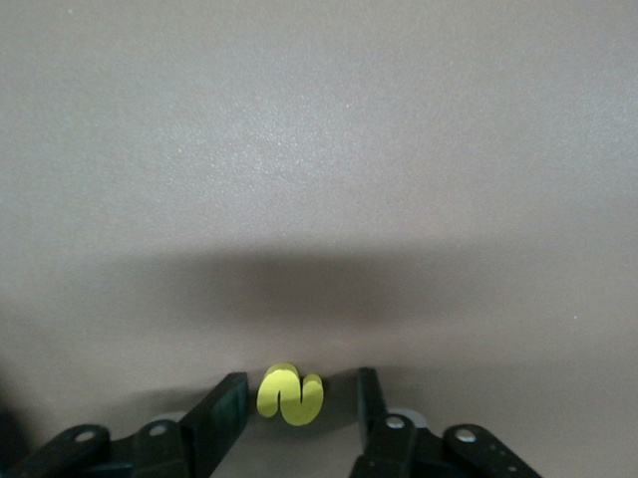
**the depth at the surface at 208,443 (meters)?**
0.121 m

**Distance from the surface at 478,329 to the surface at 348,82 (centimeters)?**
11.2 cm

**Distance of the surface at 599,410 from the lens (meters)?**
0.165 m

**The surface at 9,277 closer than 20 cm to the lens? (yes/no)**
Yes

